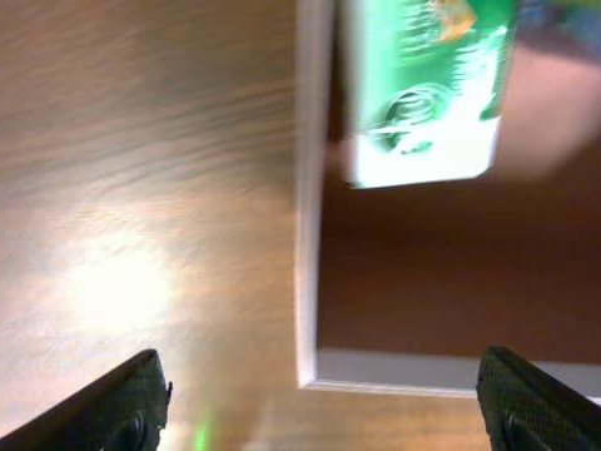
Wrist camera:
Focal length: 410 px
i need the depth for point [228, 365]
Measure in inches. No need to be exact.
12

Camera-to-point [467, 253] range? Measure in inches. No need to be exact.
8

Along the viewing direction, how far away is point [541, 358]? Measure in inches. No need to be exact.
6

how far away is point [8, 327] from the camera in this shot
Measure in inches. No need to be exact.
11

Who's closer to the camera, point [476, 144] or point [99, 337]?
point [476, 144]

